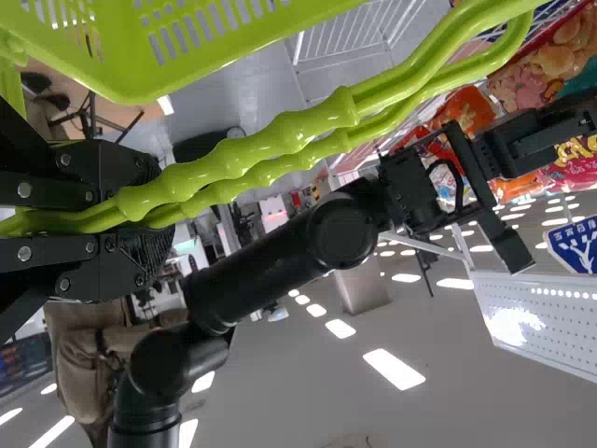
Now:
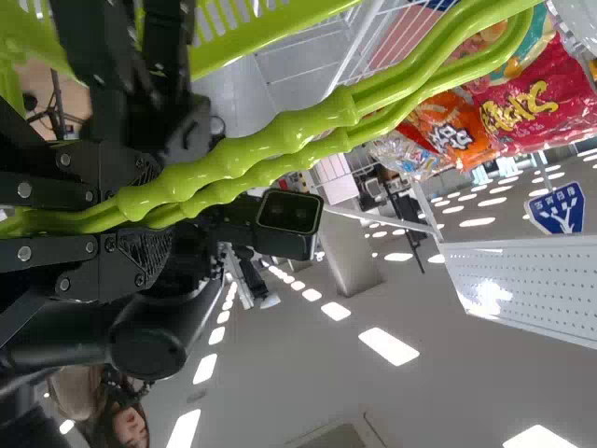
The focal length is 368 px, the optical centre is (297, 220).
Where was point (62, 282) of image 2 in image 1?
on the gripper
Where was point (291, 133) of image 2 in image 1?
moved
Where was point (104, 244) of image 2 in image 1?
on the gripper
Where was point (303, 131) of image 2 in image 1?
moved
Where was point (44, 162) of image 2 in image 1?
on the gripper
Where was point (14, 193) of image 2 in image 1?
on the gripper
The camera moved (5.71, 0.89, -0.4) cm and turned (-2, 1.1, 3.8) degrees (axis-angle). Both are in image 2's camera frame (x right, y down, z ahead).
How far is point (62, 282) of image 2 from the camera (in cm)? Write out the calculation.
In image 1: it moves with the camera, so can't triangulate
Estimated depth ≈ 12.1 cm
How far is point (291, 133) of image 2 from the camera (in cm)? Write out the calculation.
In image 1: it moved, so can't triangulate
Estimated depth ≈ 11.7 cm
